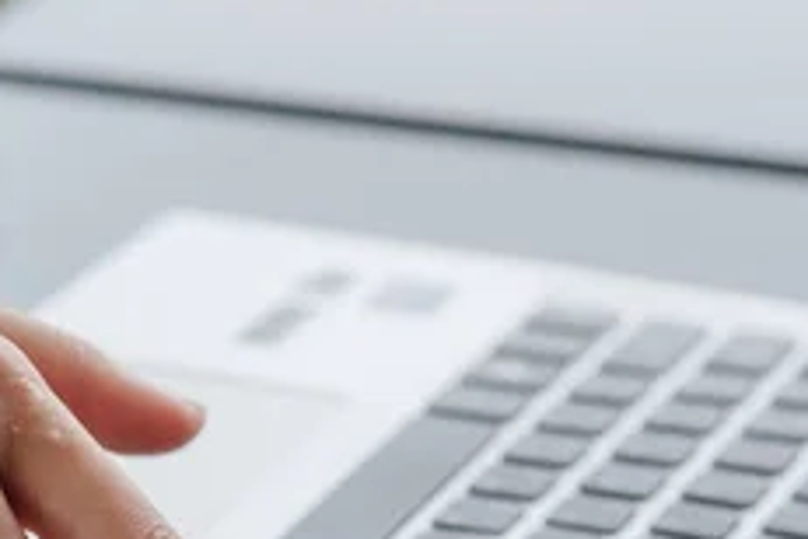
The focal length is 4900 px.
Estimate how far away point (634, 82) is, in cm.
121.3
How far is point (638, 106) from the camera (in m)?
1.20
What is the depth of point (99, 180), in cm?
116.3
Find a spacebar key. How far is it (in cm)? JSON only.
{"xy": [351, 523], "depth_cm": 94.8}
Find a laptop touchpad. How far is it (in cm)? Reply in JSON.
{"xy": [232, 446], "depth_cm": 99.1}
